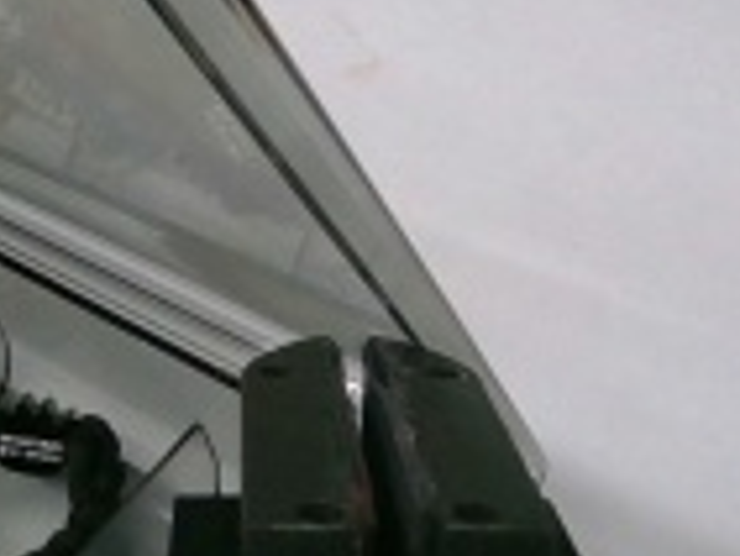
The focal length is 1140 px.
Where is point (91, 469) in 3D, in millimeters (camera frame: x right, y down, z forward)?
(-51, 35, 203)

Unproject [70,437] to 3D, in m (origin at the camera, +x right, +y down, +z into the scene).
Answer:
(-0.056, 0.030, 0.208)

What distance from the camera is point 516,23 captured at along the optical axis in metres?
0.289

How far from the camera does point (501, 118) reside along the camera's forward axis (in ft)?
0.876

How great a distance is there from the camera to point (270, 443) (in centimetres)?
8.7

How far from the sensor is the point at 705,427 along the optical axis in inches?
8.02

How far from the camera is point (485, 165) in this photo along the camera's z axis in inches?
10.13

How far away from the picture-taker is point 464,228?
24.5cm

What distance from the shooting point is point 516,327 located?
0.225m

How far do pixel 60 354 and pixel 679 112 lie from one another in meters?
0.142

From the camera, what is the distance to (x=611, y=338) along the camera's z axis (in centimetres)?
21.9

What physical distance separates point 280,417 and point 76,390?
146 mm

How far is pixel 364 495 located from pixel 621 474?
12.3 centimetres

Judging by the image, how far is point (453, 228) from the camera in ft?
0.806

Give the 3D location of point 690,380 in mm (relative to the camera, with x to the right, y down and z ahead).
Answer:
(57, 19, 211)
